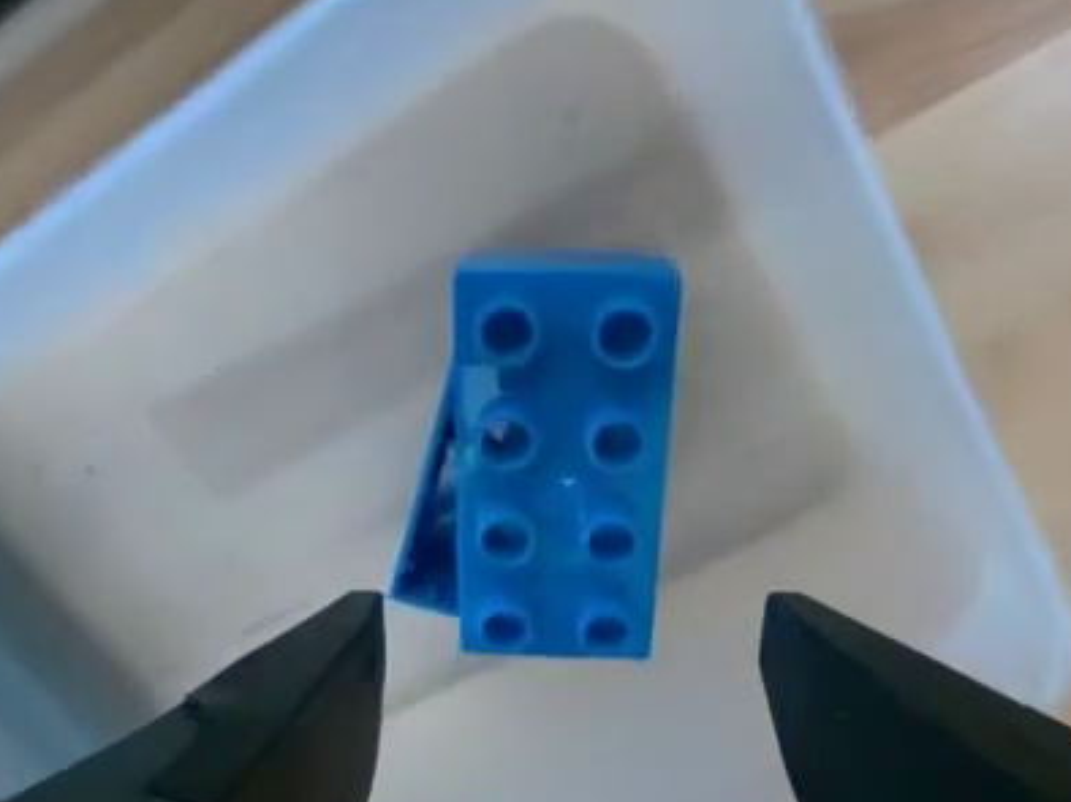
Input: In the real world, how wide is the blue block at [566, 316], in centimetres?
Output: About 3.0cm.
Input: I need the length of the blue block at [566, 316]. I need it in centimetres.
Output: About 6.2cm.
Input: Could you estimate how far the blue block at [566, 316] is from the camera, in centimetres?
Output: About 12.1cm.
